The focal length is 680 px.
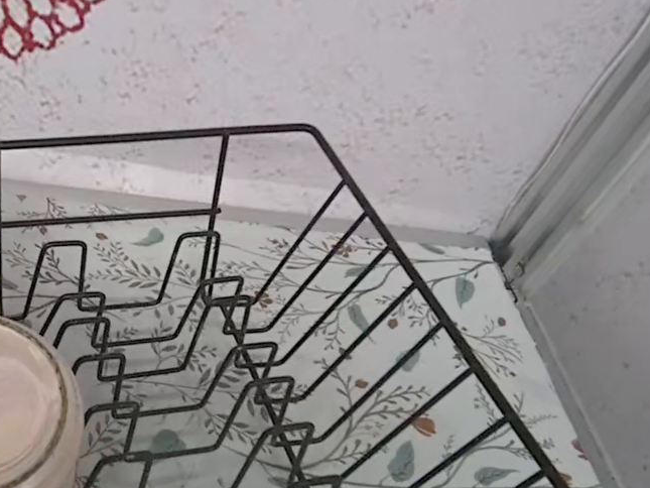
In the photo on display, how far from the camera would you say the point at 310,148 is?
58.9 cm

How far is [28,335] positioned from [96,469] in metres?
0.147

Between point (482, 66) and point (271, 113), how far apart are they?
15.0 centimetres

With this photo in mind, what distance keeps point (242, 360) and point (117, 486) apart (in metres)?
0.125

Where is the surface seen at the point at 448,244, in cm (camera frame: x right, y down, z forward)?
(9.3, 0.3, 65.0)

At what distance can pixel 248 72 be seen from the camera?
1.729 ft

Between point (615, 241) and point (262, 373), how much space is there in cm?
31.1

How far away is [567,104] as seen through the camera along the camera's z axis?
2.020 feet

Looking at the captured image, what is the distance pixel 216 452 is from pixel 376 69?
0.295m

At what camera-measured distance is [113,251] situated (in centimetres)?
48.0

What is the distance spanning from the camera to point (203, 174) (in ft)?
1.875

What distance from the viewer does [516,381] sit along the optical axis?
0.539 m

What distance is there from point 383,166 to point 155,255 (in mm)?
216

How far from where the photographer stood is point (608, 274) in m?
0.622

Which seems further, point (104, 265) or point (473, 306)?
point (473, 306)

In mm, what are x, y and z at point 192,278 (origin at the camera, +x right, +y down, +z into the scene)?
(-95, 23, 491)

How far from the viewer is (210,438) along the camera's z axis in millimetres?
407

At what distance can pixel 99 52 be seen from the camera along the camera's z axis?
1.587 ft

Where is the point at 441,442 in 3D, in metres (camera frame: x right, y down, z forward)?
(0.066, 0.119, 0.476)
